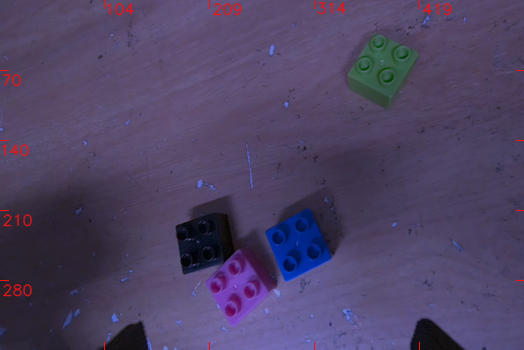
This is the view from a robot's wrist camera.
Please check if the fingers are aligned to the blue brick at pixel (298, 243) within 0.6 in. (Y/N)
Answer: N.
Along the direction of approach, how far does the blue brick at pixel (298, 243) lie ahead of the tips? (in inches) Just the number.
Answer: 3.0
